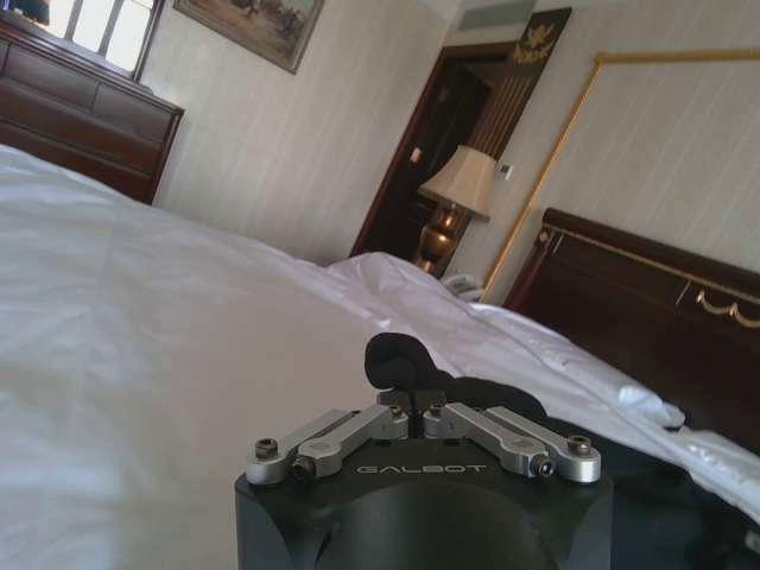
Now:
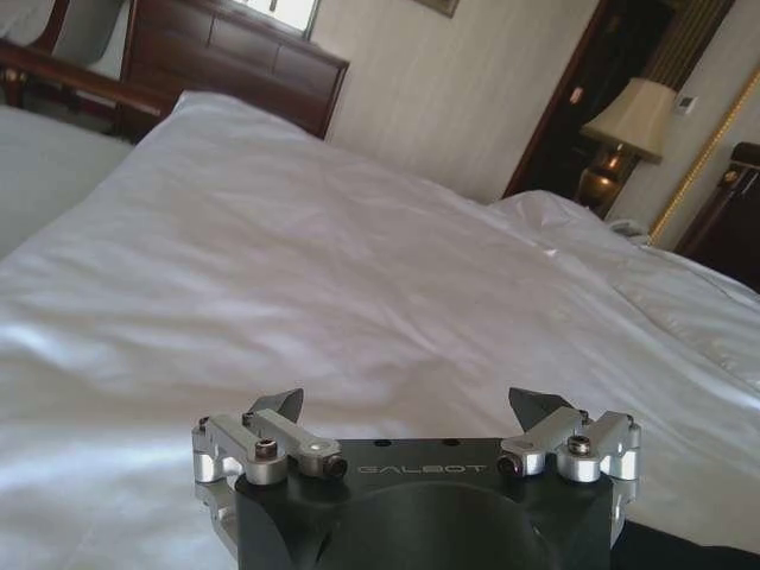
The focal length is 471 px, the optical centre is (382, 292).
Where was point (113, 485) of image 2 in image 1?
out of view
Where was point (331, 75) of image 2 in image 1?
[164, 121]
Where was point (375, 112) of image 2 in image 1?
[217, 161]
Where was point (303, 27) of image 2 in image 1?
[131, 68]
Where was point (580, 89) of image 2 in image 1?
[418, 150]
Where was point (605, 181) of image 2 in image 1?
[442, 237]
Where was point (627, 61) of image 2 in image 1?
[457, 128]
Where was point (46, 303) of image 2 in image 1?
out of view
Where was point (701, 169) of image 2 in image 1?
[520, 229]
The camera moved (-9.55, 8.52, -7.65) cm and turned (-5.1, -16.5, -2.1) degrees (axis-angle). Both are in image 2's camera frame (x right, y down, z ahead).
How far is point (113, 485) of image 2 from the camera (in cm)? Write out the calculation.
Match in image 1: out of view, so can't triangulate
Depth ~ 23.0 cm
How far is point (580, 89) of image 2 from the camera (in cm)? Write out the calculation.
Match in image 1: (418, 150)
Lens distortion: small
Corrected for the turn = (418, 150) rotated by (5.1, 16.5, 2.1) degrees = (572, 95)
Disparity in x = 572 - 580 = -8 px, too small to triangulate
Depth ~ 334.3 cm
